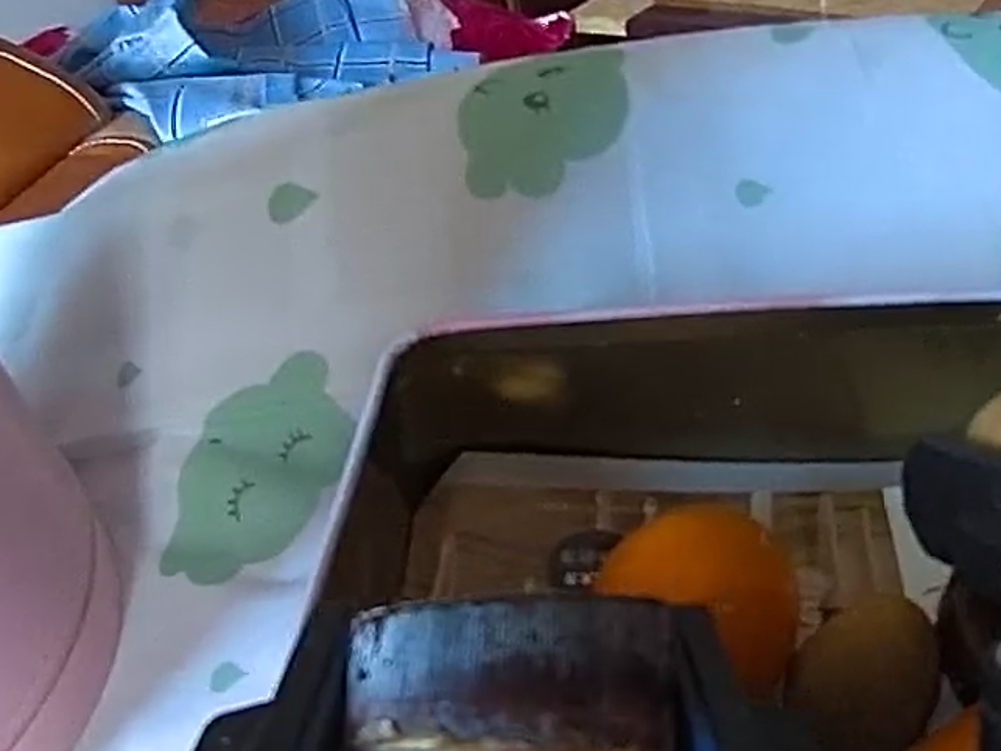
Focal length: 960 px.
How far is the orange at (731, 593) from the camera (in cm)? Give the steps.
Physical size ≈ 3.2 cm
Endpoints: (637, 529), (794, 636)
Size in pixels = √((794 − 637)² + (636 − 529)²) = 190 px
Distance = focal length × physical size ÷ size in pixels = 960 × 3.2 ÷ 190 = 16.2 cm
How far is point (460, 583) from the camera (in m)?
0.19
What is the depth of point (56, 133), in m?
0.96
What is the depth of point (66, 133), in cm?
96.7
